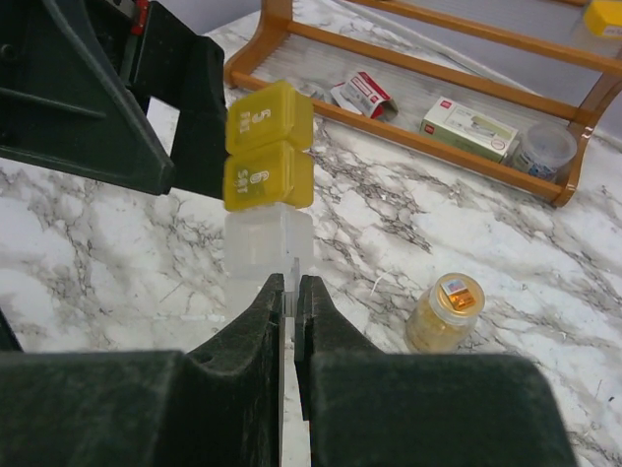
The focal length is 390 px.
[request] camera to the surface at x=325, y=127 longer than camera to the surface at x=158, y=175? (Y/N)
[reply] Y
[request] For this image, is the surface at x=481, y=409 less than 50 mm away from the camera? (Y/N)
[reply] Y
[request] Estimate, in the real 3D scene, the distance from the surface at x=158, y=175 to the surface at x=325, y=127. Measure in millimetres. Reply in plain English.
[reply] I'd say 432 mm.
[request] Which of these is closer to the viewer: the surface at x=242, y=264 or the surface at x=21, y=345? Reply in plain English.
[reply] Pretty sure it's the surface at x=242, y=264.
